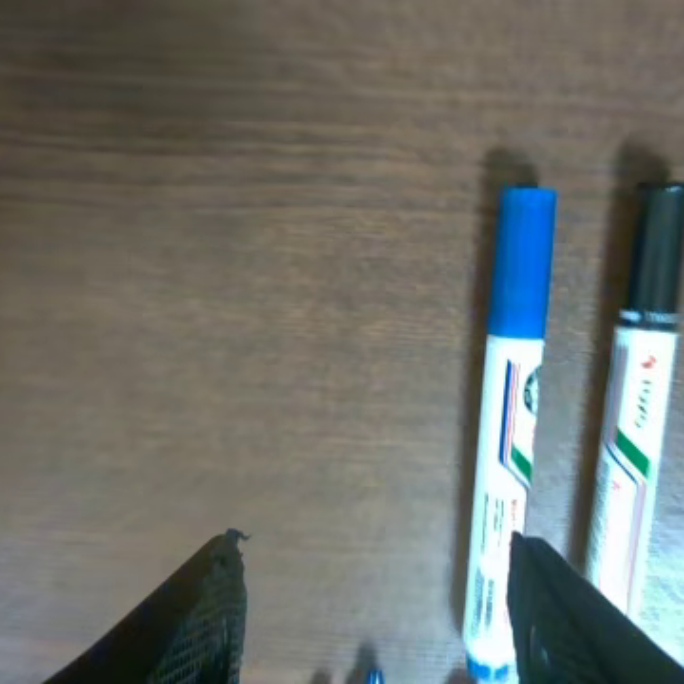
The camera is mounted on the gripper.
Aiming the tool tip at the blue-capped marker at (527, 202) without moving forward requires 0.037 m right and 0.038 m up.
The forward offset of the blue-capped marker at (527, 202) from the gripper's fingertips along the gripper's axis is 0.085 m.
